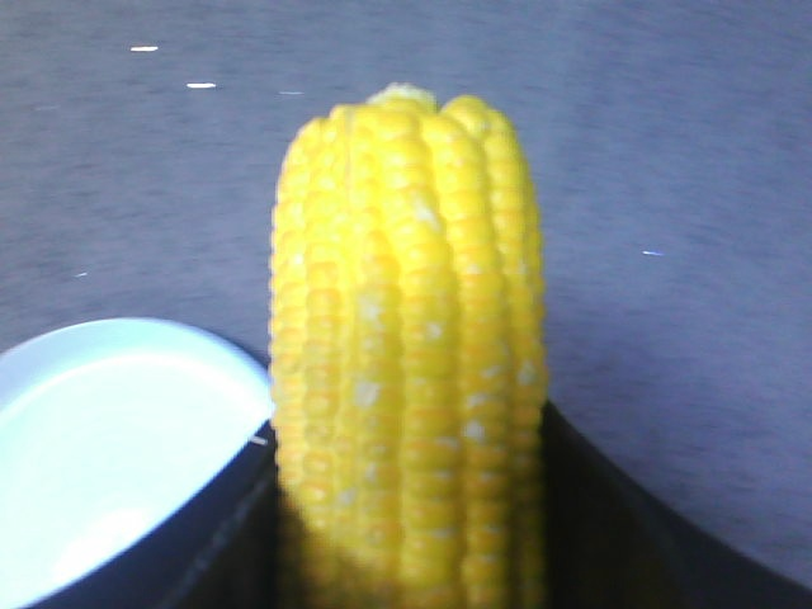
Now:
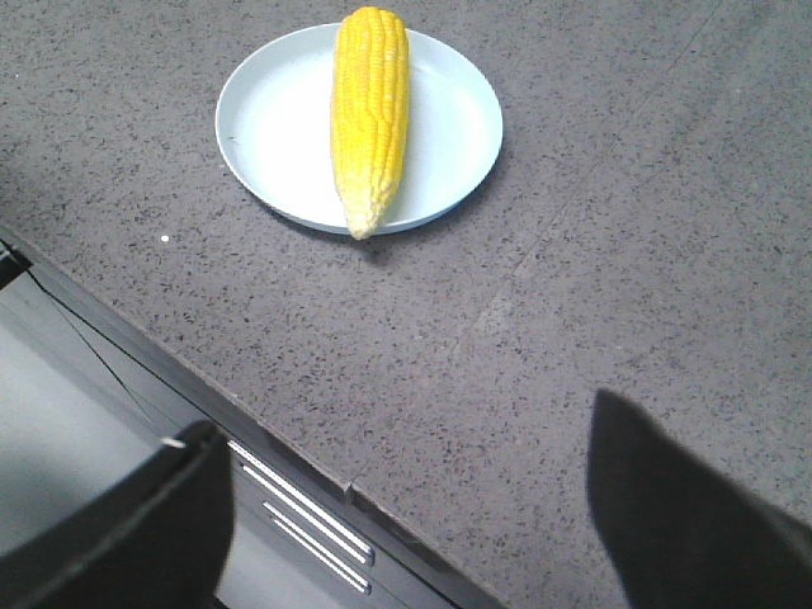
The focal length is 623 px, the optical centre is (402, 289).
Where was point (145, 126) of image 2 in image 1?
out of view
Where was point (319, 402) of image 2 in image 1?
out of view
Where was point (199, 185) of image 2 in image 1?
out of view
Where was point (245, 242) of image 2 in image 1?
out of view
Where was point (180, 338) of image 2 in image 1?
out of view
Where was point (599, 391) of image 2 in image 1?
out of view
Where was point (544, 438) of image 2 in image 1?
out of view
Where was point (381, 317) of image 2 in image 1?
out of view
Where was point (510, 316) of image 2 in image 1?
out of view
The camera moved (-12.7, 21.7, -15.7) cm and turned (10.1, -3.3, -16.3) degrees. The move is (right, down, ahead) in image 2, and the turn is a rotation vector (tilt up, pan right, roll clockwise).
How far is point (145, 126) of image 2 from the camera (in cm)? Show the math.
Same point in image 1: out of view, so can't triangulate
Depth by eye ~ 41.4 cm
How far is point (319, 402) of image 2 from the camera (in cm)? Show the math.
Same point in image 1: out of view, so can't triangulate
Depth by eye ~ 32.1 cm
